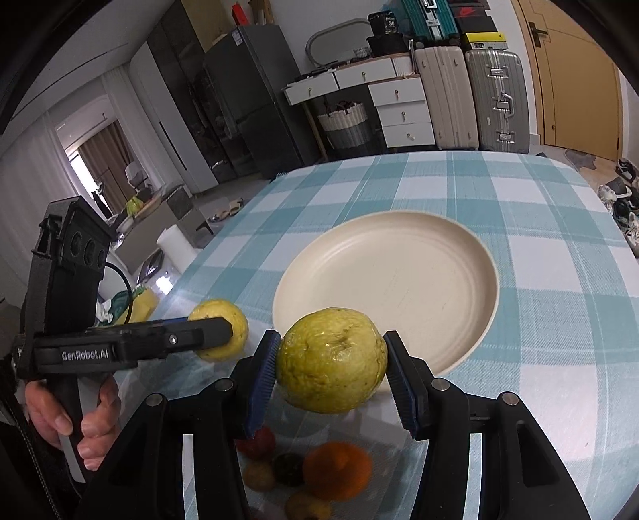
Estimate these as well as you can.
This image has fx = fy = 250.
Depth-wise, which is further back, pixel x=347, y=429 or pixel x=335, y=125? pixel x=335, y=125
Relative to the camera, is pixel x=285, y=192 farther off than pixel x=231, y=331? yes
How far from pixel x=168, y=397 is pixel x=335, y=125? approx. 174.7 centimeters
Is the separation between pixel x=202, y=229 and the camera under 82 centimeters? no
how much further is pixel x=290, y=141 than pixel x=168, y=397 from the cam approx. 159.1 centimeters
How far do you reckon pixel x=347, y=429 is from pixel x=231, y=331? approx. 10.5 centimeters
Estimate the distance that separates pixel x=202, y=229 and pixel x=290, y=141. approx. 95.8 centimeters
